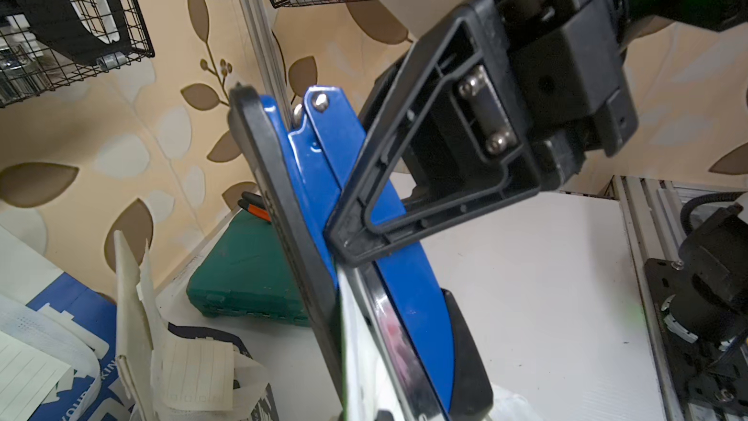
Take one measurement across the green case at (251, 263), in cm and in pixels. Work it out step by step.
True size ≈ 16.1 cm
Edge pixels: (247, 315), (256, 217)
Size in the image = sqrt((256 - 247)^2 + (315 - 217)^2) = 98 px
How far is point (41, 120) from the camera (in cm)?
39.3
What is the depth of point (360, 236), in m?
0.104
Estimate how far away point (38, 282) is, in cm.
28.9
